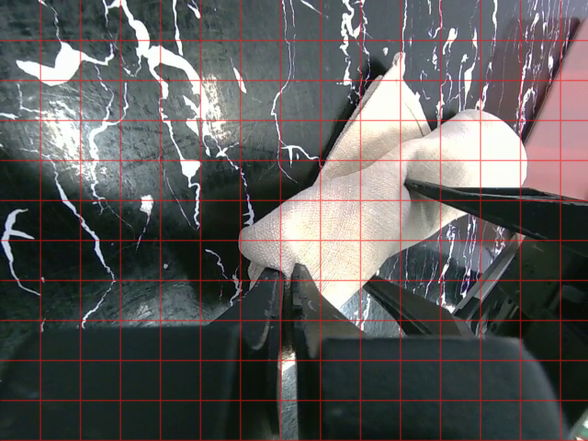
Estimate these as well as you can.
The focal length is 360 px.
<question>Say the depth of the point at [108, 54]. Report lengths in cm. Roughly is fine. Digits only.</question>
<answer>11</answer>
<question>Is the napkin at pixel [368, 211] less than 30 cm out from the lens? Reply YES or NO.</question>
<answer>YES</answer>
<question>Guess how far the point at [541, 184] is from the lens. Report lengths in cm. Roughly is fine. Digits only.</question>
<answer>40</answer>
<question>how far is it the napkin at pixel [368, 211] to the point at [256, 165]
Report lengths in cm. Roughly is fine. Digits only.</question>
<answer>6</answer>
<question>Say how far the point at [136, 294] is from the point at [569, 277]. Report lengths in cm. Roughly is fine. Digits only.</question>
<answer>19</answer>
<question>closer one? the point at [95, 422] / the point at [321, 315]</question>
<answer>point at [95, 422]</answer>
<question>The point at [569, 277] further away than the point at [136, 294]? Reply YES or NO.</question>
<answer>YES</answer>
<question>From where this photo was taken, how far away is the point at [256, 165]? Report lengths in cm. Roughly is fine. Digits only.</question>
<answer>16</answer>
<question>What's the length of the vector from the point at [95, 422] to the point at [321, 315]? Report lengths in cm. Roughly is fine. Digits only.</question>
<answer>6</answer>
